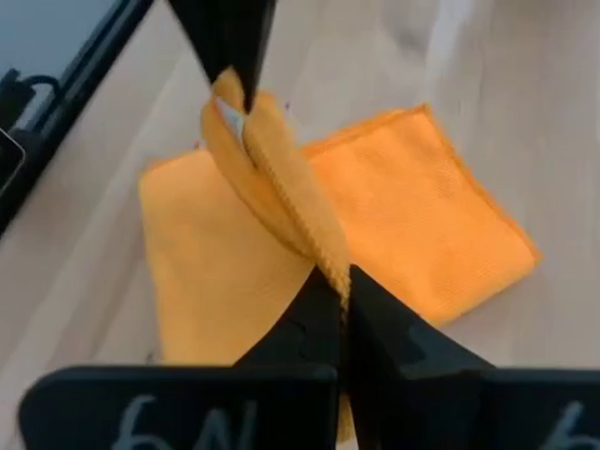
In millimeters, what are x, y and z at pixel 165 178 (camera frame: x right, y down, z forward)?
(-88, -31, 266)

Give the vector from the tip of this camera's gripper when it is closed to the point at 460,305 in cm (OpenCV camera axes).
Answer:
(8.7, 2.9, 13.5)

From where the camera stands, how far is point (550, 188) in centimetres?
30.0

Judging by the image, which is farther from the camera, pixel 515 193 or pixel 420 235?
pixel 515 193

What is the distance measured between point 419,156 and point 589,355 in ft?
0.541

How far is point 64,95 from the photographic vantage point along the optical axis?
0.300 metres

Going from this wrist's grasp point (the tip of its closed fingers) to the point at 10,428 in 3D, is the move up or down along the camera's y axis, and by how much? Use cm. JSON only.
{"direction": "down", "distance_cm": 9.1}

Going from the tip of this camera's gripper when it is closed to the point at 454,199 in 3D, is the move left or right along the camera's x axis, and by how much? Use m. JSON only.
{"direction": "right", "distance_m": 0.095}

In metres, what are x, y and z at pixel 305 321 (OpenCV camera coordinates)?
(0.001, 0.018, 0.078)

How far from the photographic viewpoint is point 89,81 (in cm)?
30.9

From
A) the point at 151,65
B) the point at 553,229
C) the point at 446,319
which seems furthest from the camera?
the point at 151,65

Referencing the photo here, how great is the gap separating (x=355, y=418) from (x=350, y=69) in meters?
0.302

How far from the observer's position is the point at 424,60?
34.1cm

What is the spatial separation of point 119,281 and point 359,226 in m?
0.155

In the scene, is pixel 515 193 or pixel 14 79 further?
pixel 515 193

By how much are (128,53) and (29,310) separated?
0.683 feet

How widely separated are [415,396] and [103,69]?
34.7cm

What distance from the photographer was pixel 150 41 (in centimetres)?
33.0

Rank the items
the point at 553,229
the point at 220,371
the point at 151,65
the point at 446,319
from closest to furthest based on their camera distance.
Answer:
1. the point at 220,371
2. the point at 446,319
3. the point at 553,229
4. the point at 151,65

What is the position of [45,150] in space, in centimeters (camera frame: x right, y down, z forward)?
(-17.8, -5.2, 28.2)

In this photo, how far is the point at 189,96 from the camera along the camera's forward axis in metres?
0.310

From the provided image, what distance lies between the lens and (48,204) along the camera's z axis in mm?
268

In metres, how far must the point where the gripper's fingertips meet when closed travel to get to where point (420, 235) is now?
0.172

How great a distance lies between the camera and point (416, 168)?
28.6 centimetres

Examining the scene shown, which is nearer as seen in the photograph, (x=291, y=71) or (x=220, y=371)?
(x=220, y=371)

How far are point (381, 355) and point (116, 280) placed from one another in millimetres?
225

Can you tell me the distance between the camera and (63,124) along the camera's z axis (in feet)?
0.962
